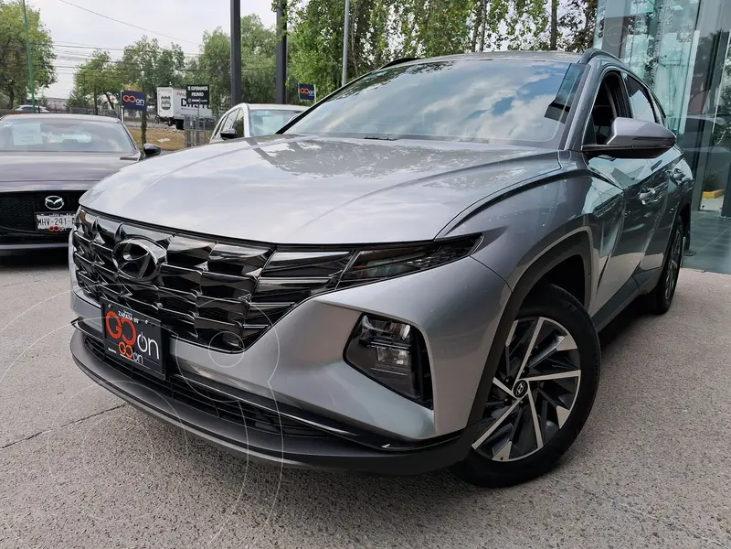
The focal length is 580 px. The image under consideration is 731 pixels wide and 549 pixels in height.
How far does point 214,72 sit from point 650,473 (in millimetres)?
78298

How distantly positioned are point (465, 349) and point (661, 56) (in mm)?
9426

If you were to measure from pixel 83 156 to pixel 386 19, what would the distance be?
16.3 meters

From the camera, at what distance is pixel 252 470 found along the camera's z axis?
2232 mm

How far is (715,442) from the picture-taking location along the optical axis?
2.58 metres

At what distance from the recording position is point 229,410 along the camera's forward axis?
1.77 m

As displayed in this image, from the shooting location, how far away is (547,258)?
75.7 inches

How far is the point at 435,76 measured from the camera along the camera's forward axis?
3123 mm

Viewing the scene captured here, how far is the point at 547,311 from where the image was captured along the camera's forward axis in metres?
2.00

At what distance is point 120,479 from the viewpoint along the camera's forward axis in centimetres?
216

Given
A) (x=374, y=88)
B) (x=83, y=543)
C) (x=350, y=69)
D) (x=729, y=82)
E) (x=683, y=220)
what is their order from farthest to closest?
(x=350, y=69), (x=729, y=82), (x=683, y=220), (x=374, y=88), (x=83, y=543)

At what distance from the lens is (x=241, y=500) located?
2.05 metres

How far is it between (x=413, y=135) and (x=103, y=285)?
1.51 metres

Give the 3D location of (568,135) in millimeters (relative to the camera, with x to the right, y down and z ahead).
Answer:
(865, -589, 2469)

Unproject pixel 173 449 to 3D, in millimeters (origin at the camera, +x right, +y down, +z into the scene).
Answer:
(-782, 711, 2359)

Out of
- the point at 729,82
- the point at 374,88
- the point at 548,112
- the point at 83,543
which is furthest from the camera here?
the point at 729,82

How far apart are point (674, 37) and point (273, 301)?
9.82 metres

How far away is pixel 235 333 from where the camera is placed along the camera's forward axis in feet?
5.53

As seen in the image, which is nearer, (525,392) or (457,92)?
(525,392)

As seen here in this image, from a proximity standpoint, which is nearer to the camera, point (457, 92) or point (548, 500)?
point (548, 500)

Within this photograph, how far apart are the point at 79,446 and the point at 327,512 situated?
1.11 metres

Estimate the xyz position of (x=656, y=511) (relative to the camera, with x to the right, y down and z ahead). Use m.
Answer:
(1.03, 0.84, 2.05)

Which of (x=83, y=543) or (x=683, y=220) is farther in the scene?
(x=683, y=220)
